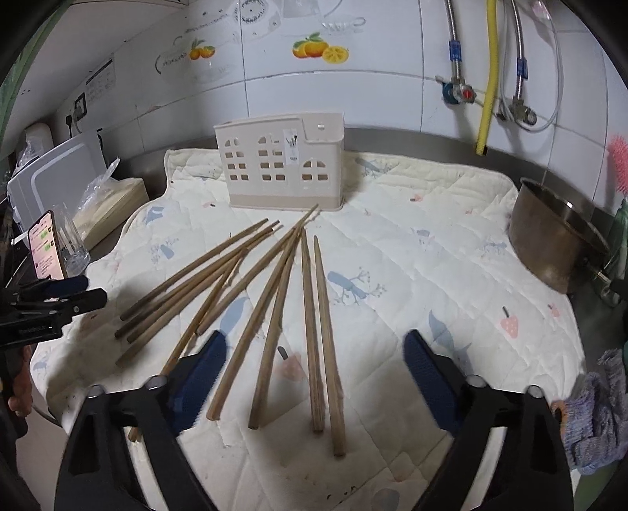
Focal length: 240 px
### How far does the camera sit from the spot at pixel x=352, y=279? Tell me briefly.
I'd say 24.2 centimetres.

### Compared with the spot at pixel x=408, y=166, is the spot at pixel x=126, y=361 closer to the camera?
yes

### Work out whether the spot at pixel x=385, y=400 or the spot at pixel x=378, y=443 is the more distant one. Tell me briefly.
The spot at pixel x=385, y=400, I'd say.

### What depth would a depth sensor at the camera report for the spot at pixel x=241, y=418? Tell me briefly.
It's about 14.0 centimetres away.

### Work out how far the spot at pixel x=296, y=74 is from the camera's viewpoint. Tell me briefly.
I'd estimate 33.6 centimetres.

